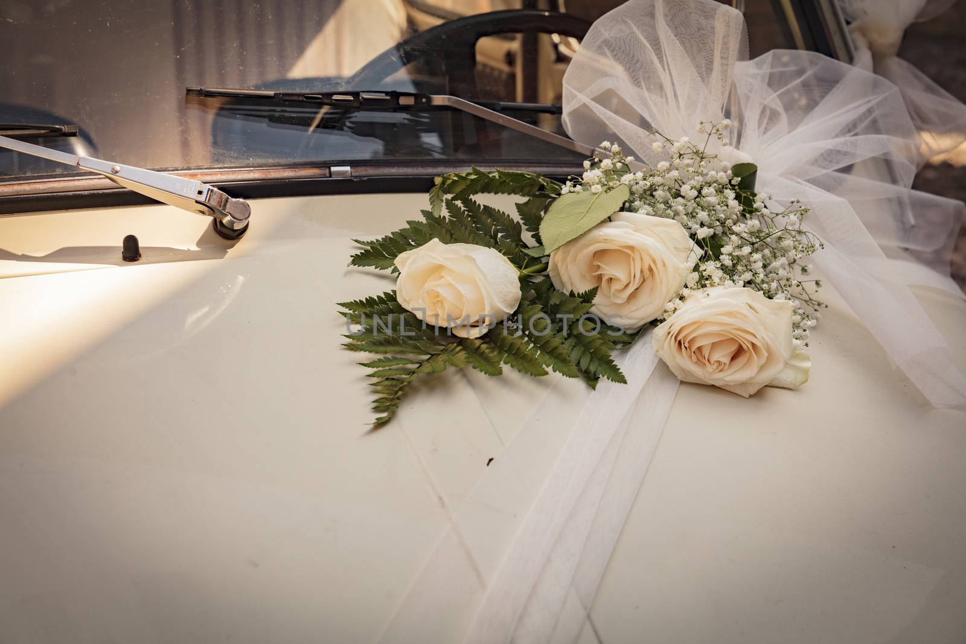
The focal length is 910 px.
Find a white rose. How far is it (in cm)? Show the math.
Position in the image: (732, 341)
Endpoints: (655, 329), (808, 357)
Apparent size = √((808 - 655)² + (357 - 329)²) = 156 px
True size ≈ 8.4 cm
Depth = focal length × true size / apparent size = 910 × 8.4 / 156 = 49.0 cm
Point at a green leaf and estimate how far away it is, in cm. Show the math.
Position in the image: (579, 214)
Endpoints: (540, 236), (628, 188)
Apparent size = √((628 - 540)² + (236 - 188)²) = 100 px
True size ≈ 5.8 cm
Depth = focal length × true size / apparent size = 910 × 5.8 / 100 = 52.8 cm
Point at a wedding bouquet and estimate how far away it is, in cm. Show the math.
Position in the image: (595, 274)
Endpoints: (340, 305), (819, 243)
Apparent size = √((819 - 340)² + (305 - 243)²) = 483 px
True size ≈ 27.3 cm
Depth = focal length × true size / apparent size = 910 × 27.3 / 483 = 51.4 cm
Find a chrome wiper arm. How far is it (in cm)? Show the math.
Position in the image: (405, 104)
Endpoints: (188, 87), (593, 151)
Apparent size = √((593 - 188)² + (151 - 87)²) = 410 px
True size ≈ 28.6 cm
Depth = focal length × true size / apparent size = 910 × 28.6 / 410 = 63.5 cm
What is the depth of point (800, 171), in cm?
60.9
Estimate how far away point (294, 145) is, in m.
0.619
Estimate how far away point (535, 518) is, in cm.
41.9
